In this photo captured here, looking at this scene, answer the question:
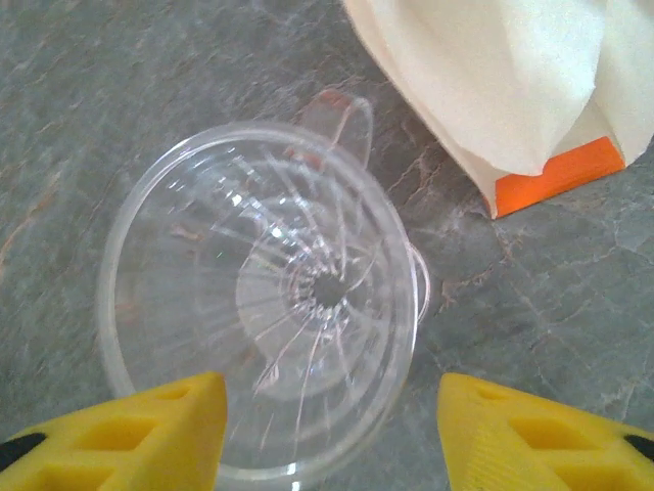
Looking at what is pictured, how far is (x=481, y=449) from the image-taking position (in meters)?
0.068

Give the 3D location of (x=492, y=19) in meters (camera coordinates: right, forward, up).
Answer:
(0.037, 0.091, 0.051)

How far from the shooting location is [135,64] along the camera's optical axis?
24.9 centimetres

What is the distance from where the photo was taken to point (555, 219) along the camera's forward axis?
0.163 metres

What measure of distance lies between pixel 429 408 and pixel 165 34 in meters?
0.256

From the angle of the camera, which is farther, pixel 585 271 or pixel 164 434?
pixel 585 271

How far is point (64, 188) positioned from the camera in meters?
0.262

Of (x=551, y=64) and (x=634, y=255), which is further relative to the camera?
(x=634, y=255)

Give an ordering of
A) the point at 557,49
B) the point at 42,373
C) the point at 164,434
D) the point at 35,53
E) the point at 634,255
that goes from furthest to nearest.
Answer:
1. the point at 35,53
2. the point at 42,373
3. the point at 634,255
4. the point at 557,49
5. the point at 164,434

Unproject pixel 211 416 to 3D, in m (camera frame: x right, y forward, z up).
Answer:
(-0.025, 0.082, -0.036)

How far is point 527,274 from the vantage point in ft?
0.540

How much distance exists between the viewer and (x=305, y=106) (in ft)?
0.675

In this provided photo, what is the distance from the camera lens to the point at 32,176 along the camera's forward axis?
274mm

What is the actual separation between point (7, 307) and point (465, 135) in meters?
0.315

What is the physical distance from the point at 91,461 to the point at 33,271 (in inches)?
10.52

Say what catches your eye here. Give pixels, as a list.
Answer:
- clear glass dripper (267, 297)

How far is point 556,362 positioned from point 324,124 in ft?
0.488

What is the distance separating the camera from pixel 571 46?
0.092 m
